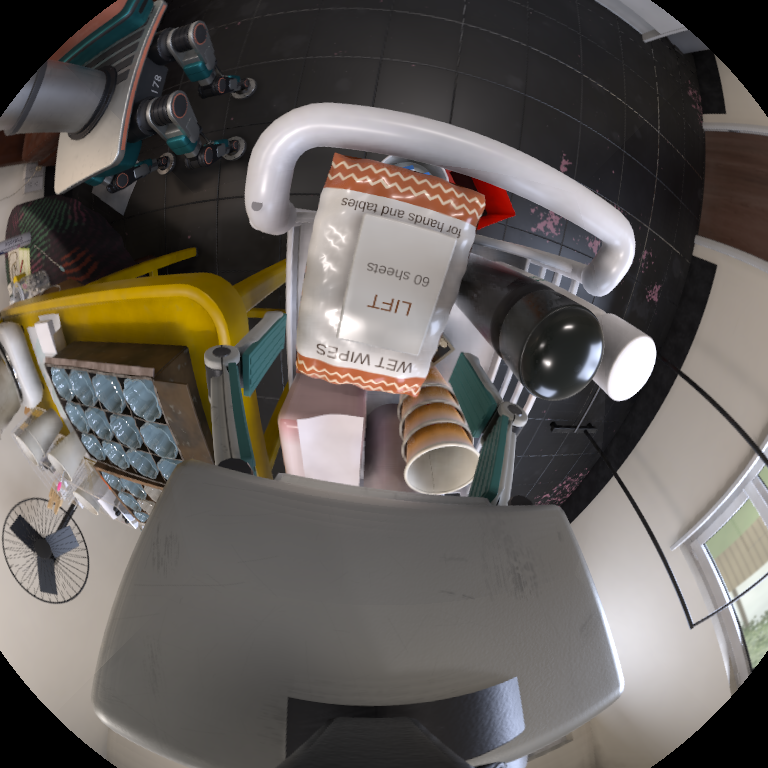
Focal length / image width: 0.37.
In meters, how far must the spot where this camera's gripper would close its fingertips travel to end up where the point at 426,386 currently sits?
0.148

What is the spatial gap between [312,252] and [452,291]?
8.9 cm

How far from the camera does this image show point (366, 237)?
138mm

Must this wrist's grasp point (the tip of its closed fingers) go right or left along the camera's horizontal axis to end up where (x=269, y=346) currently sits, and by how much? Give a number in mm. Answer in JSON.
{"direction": "left", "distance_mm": 54}

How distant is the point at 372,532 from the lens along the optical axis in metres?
0.046

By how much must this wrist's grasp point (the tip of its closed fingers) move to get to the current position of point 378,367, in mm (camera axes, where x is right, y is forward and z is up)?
(4, 17, -7)

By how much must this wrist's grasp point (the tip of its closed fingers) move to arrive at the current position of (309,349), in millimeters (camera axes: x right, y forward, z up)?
(-42, 11, 5)

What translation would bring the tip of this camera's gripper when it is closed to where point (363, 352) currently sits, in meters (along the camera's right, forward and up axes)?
(-0.006, 0.009, 0.003)

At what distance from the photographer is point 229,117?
57.7 centimetres

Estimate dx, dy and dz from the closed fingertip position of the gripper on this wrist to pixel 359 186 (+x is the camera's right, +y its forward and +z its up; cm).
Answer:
(-0.6, -4.4, 9.0)

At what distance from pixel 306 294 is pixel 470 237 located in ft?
0.351

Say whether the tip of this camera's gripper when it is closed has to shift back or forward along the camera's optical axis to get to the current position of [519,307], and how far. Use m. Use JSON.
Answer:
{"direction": "back", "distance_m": 0.055}

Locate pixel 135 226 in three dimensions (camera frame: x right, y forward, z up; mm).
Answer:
(-1074, 740, 681)

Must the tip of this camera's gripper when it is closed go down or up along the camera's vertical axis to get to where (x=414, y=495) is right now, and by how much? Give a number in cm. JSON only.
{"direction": "down", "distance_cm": 4.4}

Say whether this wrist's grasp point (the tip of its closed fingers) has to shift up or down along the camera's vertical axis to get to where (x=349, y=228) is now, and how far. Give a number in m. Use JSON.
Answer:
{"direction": "up", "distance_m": 0.068}

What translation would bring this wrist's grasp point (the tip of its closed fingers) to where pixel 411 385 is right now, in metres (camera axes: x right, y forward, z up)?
(0.027, 0.032, -0.019)

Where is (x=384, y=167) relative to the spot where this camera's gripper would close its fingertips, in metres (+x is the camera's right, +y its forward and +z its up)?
(0.007, -0.045, 0.104)

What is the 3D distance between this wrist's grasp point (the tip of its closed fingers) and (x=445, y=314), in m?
0.055

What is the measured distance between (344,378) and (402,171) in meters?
0.141

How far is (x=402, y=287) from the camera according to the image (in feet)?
0.505
